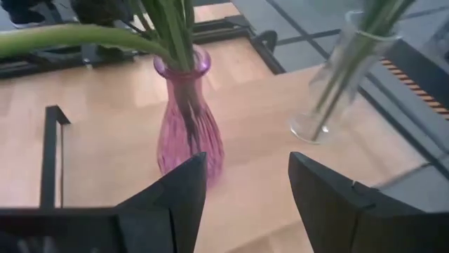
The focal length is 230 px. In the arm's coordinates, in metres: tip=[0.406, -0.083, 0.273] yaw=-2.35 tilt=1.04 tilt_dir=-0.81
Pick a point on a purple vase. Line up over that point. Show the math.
Purple vase: at (186, 133)
Going straight down, the gripper lands at: (227, 232)
Offset right in the picture ~ -0.039 m
Offset up in the picture ~ 0.056 m
Picture right, in the arm's axes = (cos(yaw), sin(yaw)) = (cos(-2.35), sin(-2.35)) = (-0.703, -0.711)
Picture up, in the arm's axes = (-sin(yaw), cos(yaw)) = (0.711, -0.703)
Move = offset right * picture right + offset up * picture up = -0.039 * (-0.703, -0.711) + 0.056 * (0.711, -0.703) = (0.067, -0.012) m
New position = tip + move = (0.406, -0.083) + (0.067, -0.012) = (0.473, -0.095) m
Length of the move = sqrt(0.067**2 + (-0.012)**2) = 0.068 m
Lined up before moving (within 0.02 m)? 0.068 >= 0.02, so no
